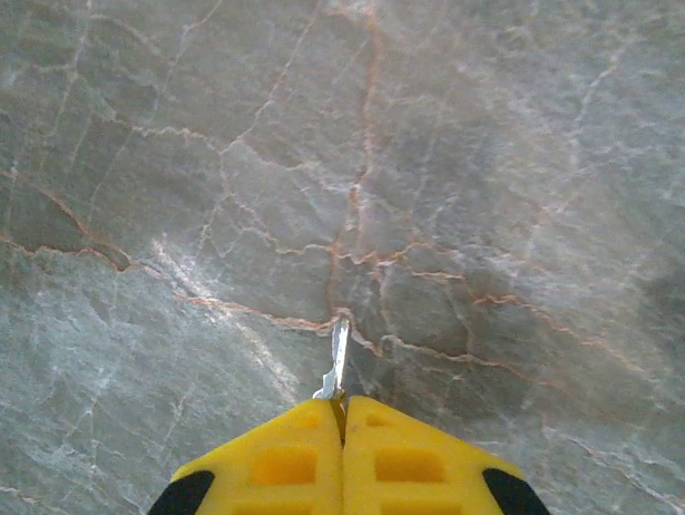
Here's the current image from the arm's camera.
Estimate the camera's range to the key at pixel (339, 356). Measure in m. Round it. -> Around 0.10 m.
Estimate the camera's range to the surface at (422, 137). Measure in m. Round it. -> Around 0.09 m.
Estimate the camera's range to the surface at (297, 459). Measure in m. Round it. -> Around 0.07 m.
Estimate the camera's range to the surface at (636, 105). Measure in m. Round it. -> Around 0.08 m.
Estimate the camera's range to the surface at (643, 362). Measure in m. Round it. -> Around 0.09 m.
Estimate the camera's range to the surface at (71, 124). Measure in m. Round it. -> Around 0.10 m.
